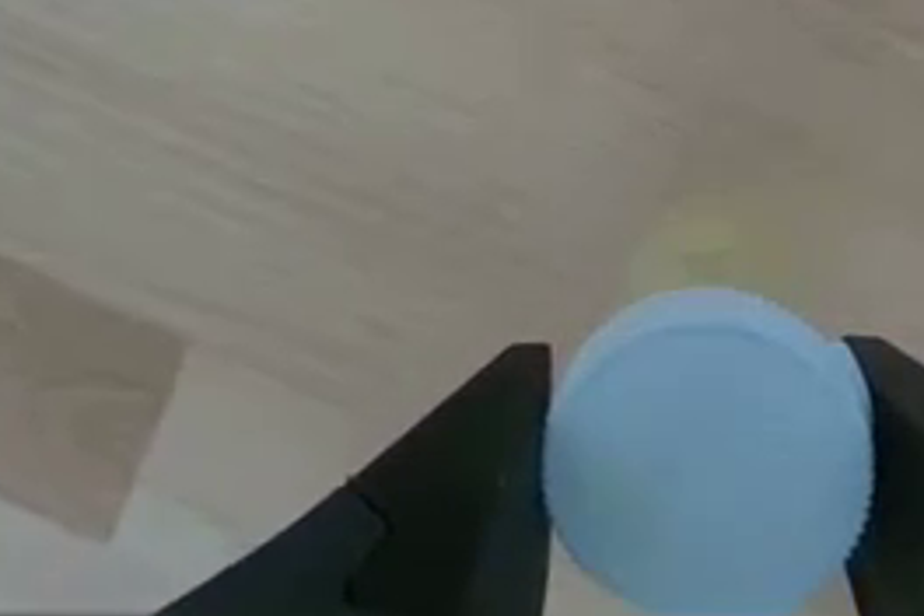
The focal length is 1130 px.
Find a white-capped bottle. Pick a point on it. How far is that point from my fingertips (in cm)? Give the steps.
Where the fingertips would meet: at (682, 391), depth ≈ 10.9 cm
White-capped bottle: at (708, 453), depth ≈ 8.6 cm
Forward = object depth - fingertip depth = 8.6 - 10.9 = -2.3 cm
Right of the fingertips ≈ 0.0 cm
Down from the fingertips ≈ 0.1 cm
Total distance = √(forward² + right² + down²) = √((-2.3)² + 0.0² + 0.1²) = 2.3 cm
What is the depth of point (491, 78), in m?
0.16
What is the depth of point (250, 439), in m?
0.21
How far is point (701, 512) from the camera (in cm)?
8.7
